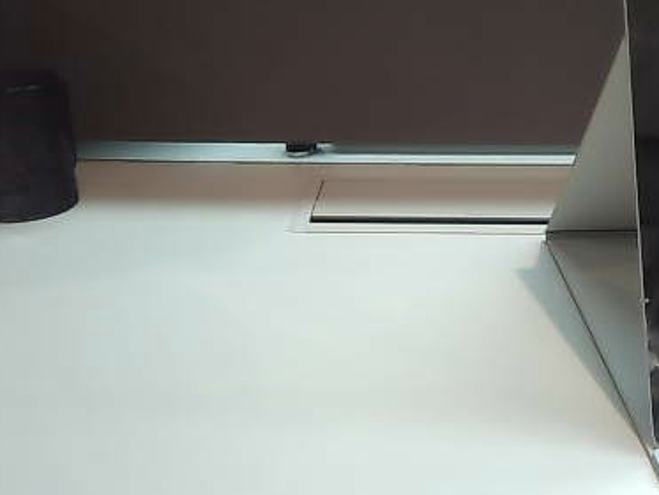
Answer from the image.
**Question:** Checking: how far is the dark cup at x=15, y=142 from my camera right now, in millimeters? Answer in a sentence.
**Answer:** In this image, the depth of the dark cup at x=15, y=142 is roughly 605 mm.

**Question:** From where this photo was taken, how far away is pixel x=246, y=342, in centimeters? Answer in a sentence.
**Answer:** Relative to the camera, pixel x=246, y=342 sits at a depth of 45 cm.

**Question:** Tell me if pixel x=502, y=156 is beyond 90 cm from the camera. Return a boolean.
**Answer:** false

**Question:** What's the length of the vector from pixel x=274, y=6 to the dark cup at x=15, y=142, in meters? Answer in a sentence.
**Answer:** The dark cup at x=15, y=142 lies at a distance from pixel x=274, y=6 of about 0.22 m.

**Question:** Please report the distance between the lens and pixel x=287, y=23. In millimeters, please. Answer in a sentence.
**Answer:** The camera sees pixel x=287, y=23 at a depth of 667 mm.

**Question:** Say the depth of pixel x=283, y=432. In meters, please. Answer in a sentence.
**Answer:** The distance between the lens and pixel x=283, y=432 is 0.38 m.

